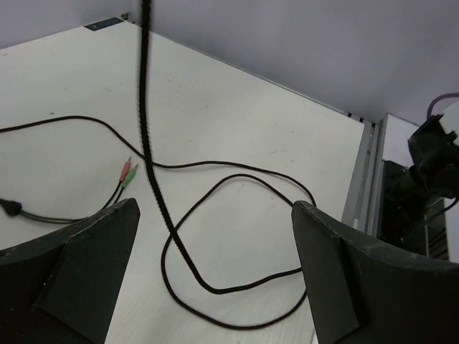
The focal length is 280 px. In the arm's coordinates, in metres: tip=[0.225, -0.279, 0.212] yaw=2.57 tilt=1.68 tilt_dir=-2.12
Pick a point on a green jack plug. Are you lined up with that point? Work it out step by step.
Green jack plug: pixel (131, 173)
Spot straight below the gripper: (183, 325)
Offset right in the picture ≈ -0.096 m
Offset up in the picture ≈ 0.189 m
Picture right, in the arm's axes = (cos(yaw), sin(yaw)) = (cos(2.57), sin(2.57)) = (-0.841, 0.541)
Picture up, in the arm's axes = (-sin(yaw), cos(yaw)) = (-0.541, -0.841)
Move = offset right · picture right + offset up · picture up = -0.096 · (-0.841, 0.541) + 0.189 · (-0.541, -0.841) = (-0.022, -0.211) m
New position = tip + move = (0.225, -0.279) + (-0.022, -0.211) = (0.203, -0.490) m
Distance to move = √((-0.022)² + (-0.211)²) = 0.212 m
Lined up (within 0.02 m)? 0.212 ≥ 0.02, so no
